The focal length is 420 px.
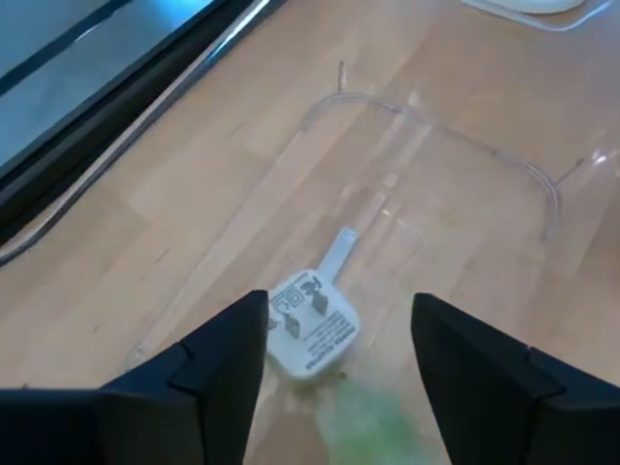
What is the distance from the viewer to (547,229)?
219mm

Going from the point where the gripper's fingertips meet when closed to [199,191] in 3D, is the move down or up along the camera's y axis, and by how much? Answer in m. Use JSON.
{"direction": "up", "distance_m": 0.042}

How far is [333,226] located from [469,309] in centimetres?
7.6

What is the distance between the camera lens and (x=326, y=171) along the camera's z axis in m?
0.232

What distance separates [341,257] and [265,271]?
38mm

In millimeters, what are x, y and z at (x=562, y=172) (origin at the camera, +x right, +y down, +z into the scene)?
(141, -33, 235)

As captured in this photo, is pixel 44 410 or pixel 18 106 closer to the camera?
pixel 44 410

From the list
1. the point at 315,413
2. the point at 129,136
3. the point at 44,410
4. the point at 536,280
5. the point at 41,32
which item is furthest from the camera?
the point at 41,32

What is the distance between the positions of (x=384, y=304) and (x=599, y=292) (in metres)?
0.105

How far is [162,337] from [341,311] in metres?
0.088

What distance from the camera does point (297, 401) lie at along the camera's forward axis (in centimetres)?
17.7

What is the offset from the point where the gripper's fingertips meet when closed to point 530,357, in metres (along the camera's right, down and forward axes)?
(0.030, 0.001, -0.039)

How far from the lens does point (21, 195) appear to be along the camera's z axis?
0.677 feet

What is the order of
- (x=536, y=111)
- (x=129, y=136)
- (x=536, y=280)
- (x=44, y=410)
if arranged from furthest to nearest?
(x=536, y=111)
(x=129, y=136)
(x=536, y=280)
(x=44, y=410)

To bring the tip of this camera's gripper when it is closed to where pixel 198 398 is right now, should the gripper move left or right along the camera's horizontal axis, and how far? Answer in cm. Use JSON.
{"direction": "left", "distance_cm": 2.3}

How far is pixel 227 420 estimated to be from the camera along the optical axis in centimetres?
7.1

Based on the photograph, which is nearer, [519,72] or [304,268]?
[304,268]

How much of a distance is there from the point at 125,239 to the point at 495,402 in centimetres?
19.0

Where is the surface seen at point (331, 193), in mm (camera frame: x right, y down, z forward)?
(11, -21, 226)

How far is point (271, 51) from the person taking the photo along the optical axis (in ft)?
0.903

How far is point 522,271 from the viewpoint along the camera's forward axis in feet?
0.680

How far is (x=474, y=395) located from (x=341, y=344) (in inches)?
3.13

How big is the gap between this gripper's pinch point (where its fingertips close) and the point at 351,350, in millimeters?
85

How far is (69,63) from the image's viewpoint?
144.5 cm

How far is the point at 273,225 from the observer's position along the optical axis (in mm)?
216

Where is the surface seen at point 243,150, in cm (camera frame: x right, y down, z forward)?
(-3.8, -4.7, 23.8)
